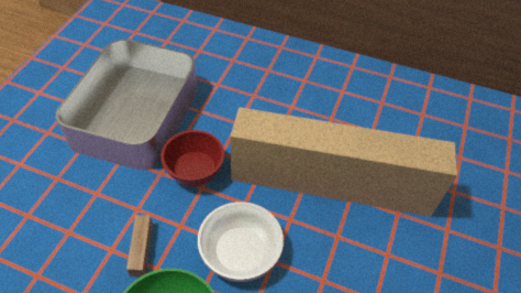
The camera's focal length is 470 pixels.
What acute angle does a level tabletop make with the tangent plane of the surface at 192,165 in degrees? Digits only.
0
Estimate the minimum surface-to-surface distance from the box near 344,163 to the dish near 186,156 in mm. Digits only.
11
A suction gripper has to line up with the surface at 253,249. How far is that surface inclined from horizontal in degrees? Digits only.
0
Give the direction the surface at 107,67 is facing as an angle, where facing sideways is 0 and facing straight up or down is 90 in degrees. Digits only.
0
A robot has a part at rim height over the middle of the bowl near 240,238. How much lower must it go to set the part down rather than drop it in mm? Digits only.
26
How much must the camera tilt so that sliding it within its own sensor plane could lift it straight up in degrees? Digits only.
51
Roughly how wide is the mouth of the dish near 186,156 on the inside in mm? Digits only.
72
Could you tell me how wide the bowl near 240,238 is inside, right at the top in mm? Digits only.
91
